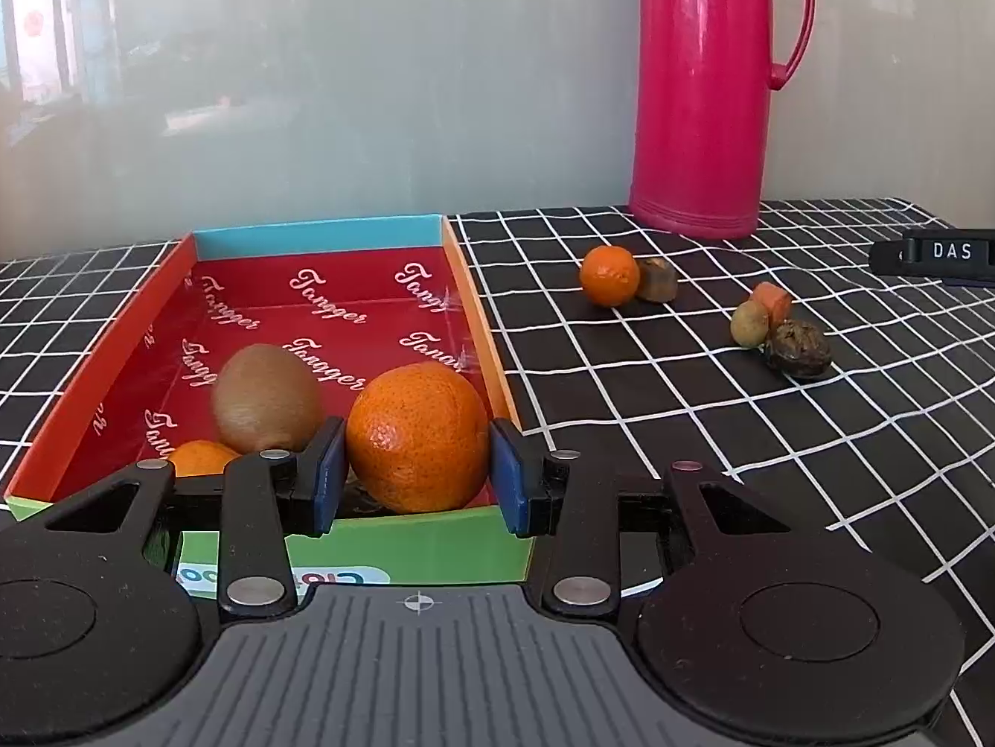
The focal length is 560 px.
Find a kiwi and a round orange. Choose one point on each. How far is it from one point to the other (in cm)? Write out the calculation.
Kiwi: at (264, 395), depth ≈ 21.2 cm
Round orange: at (607, 267), depth ≈ 33.5 cm
Offset in the image plane ≈ 18.8 cm
Depth offset = 33.5 − 21.2 = 12.3 cm
Straight-line distance = √(offset in the image plane² + depth offset²) = √(18.8² + 12.3²) = 22.5 cm
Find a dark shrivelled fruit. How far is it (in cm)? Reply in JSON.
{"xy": [798, 351], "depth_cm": 25.8}
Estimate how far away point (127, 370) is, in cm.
23.9
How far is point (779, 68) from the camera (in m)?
0.40
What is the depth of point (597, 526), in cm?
7.5
